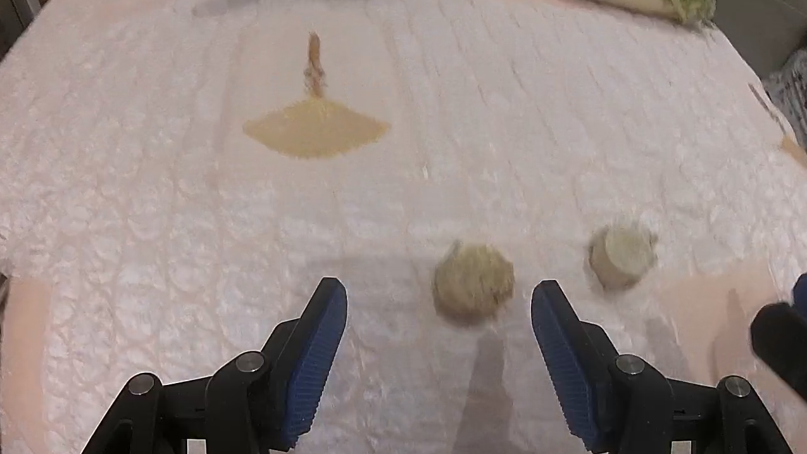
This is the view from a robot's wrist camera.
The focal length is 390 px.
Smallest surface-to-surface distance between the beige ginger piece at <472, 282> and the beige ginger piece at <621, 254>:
1.6 inches
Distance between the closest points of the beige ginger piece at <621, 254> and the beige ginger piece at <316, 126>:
4.5 inches
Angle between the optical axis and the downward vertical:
28°
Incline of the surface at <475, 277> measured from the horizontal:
8°
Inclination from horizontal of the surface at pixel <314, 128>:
1°
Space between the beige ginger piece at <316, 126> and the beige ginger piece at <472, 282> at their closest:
2.9 inches
